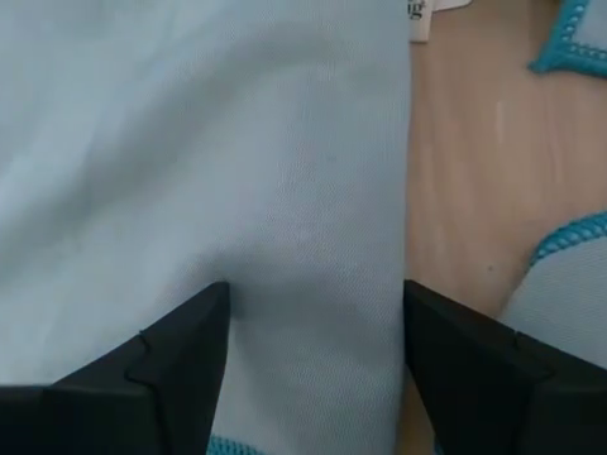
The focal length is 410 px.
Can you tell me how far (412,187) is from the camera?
0.114 meters

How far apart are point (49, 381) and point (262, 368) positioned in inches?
2.58

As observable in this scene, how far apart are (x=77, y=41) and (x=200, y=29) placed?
0.167 feet

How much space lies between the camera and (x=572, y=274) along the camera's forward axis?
0.328 feet

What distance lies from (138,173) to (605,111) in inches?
5.19

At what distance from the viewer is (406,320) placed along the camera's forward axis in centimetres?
10.2

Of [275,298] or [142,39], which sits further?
[142,39]

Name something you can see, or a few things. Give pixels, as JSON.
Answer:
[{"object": "small white tag", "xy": [417, 19]}]

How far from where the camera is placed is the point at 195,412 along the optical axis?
0.075 meters

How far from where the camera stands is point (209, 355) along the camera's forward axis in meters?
0.083

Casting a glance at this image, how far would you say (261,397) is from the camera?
4.14 inches

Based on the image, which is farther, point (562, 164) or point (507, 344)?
point (562, 164)

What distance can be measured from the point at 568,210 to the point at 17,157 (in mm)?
169

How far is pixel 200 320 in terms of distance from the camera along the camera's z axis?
0.079 meters

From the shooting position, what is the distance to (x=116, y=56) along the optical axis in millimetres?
137

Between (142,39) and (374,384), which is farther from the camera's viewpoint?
(142,39)

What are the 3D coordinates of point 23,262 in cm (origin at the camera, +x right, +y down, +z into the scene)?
(-9.0, 1.1, 12.5)

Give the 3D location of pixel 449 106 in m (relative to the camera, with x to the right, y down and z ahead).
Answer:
(0.041, -0.034, 0.118)
